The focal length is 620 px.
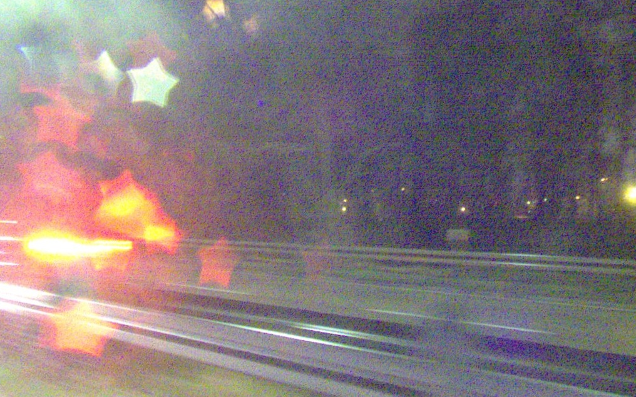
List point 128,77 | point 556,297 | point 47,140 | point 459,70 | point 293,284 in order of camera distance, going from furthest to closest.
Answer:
point 128,77 > point 47,140 > point 459,70 > point 293,284 > point 556,297

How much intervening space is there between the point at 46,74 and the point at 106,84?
27.1 ft

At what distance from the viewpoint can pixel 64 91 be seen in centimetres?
6469

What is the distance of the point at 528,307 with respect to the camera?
10644 millimetres

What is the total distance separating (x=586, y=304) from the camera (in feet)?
36.4

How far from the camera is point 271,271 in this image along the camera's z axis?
1761cm

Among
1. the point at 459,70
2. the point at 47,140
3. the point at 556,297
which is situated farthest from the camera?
the point at 47,140

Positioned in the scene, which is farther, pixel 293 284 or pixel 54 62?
pixel 54 62

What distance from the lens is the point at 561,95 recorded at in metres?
41.5

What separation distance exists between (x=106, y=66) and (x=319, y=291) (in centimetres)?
5252

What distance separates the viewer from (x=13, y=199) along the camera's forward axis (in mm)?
46584

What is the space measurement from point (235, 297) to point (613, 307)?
6.82 m

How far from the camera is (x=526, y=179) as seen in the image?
29.4 m

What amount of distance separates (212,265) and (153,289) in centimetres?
675

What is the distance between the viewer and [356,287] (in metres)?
13.8

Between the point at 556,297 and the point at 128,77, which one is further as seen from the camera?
the point at 128,77

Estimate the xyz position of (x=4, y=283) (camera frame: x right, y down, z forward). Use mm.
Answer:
(-3120, 828, 6384)

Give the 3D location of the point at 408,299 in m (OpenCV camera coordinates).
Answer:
(1.73, 1.87, 11.80)

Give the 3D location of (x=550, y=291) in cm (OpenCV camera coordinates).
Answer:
(469, 182, 1238)

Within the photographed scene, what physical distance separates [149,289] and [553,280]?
9.54m

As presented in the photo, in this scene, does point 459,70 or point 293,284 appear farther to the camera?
point 459,70

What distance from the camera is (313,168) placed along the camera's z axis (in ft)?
87.4

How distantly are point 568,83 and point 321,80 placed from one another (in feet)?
96.5
